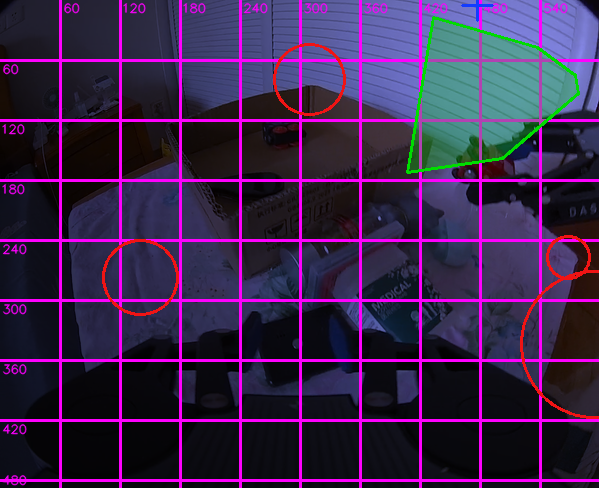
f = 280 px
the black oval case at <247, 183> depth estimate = 289 mm
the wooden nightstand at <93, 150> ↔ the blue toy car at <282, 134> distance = 887 mm
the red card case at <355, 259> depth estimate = 203 mm
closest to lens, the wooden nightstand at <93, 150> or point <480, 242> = Point <480, 242>
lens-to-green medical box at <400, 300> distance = 185 mm
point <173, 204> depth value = 320 mm
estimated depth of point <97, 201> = 327 mm
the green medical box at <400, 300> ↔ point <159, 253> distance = 235 mm
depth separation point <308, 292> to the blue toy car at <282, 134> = 139 mm
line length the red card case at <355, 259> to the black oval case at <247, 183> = 151 mm
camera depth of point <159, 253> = 269 mm
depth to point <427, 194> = 330 mm
